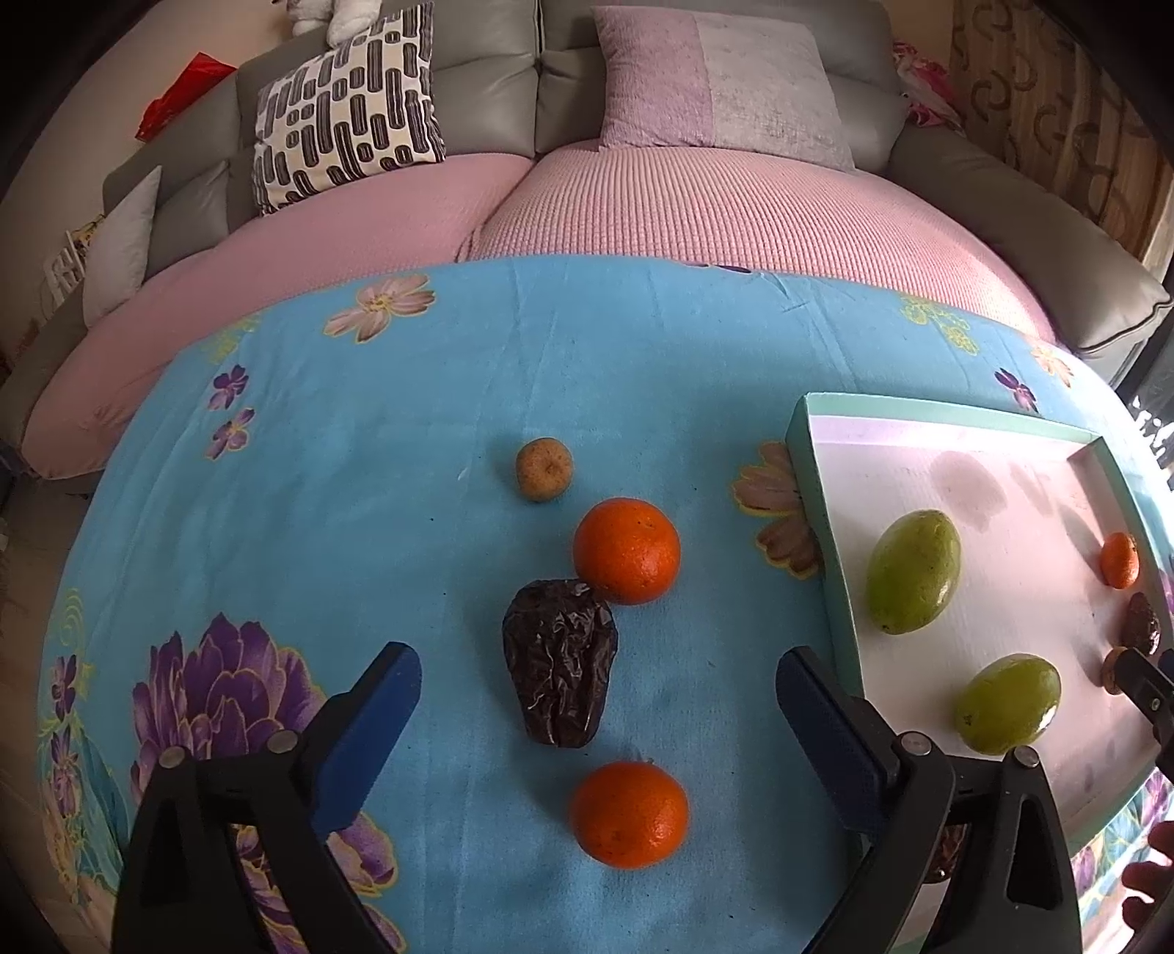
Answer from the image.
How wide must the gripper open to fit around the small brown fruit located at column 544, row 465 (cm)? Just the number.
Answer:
2.4
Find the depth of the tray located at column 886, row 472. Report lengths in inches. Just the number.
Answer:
7.5
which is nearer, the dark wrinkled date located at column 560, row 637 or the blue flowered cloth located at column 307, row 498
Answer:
dark wrinkled date
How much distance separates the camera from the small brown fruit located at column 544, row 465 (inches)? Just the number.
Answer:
7.2
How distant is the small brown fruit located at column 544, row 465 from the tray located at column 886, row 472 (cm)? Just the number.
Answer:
16.6
